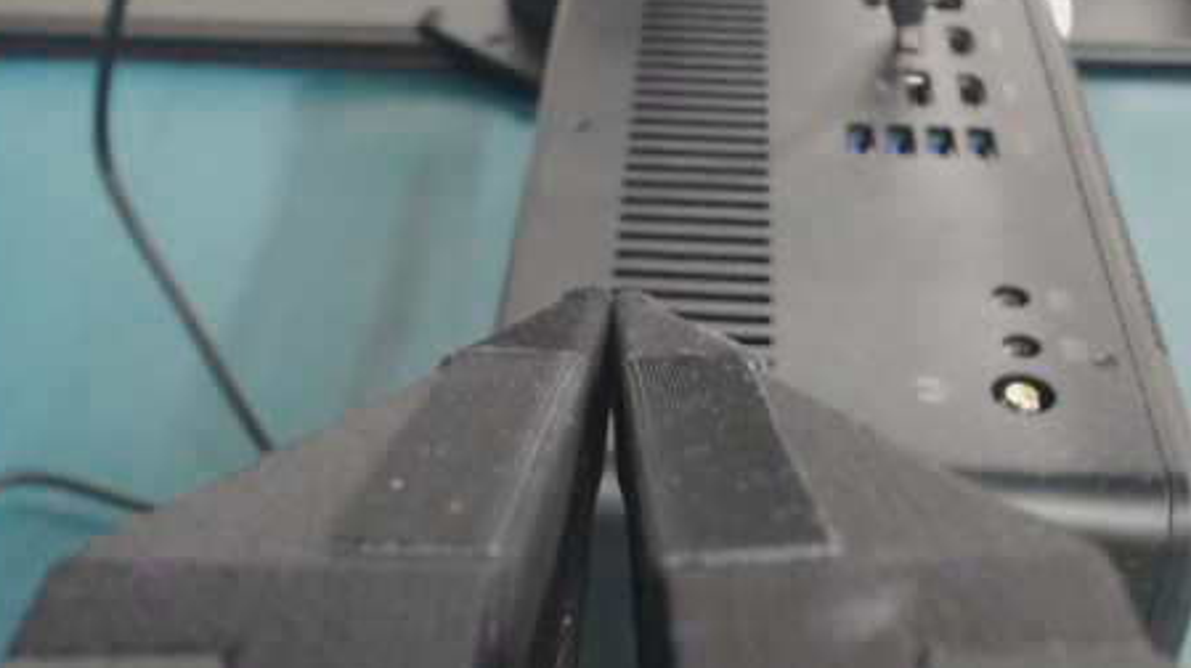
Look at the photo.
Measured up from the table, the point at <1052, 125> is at 19.5 cm.
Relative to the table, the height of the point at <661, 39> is 19.5 cm.
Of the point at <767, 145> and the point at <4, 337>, the point at <767, 145> is higher.
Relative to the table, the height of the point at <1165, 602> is 17.3 cm.
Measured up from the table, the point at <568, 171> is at 19.5 cm.
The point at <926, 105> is 19.2 cm above the table.
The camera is 36.6 cm above the table.
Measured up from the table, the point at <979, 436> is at 19.3 cm.
